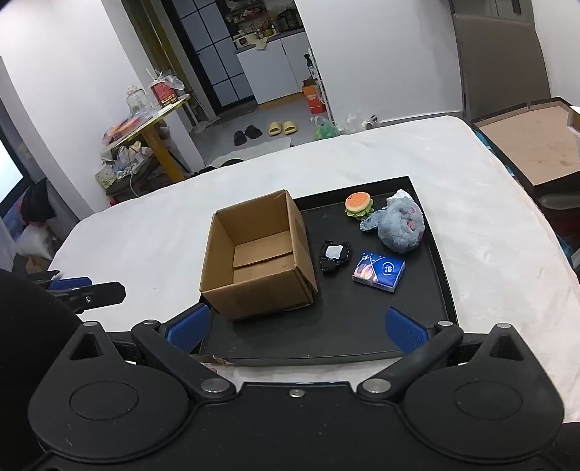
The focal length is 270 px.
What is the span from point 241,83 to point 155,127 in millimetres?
1835

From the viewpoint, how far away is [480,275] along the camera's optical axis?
34.6 cm

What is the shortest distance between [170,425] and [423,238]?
18.58 inches

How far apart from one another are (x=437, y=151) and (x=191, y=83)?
3.31 m

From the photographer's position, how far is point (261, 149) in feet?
6.50

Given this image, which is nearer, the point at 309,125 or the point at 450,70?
the point at 450,70

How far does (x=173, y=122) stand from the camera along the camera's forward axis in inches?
70.62

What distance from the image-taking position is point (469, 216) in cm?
42.7

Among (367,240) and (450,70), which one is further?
(450,70)

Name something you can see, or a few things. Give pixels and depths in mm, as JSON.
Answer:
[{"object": "blue-grey plush toy", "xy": [402, 228], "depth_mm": 405}, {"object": "burger toy", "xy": [358, 206], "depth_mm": 503}, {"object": "tissue pack", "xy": [378, 272], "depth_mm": 400}]

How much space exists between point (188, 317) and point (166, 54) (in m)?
3.69

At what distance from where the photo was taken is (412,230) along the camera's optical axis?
404mm

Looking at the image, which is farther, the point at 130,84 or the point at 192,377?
the point at 130,84

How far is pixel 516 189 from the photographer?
41.4 cm

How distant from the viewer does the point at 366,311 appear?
38.6 cm

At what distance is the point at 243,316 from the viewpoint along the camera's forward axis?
1.384ft

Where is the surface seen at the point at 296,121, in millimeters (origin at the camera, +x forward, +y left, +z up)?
(2203, -51, 971)

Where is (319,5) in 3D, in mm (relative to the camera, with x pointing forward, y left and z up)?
(1125, -153, 1286)
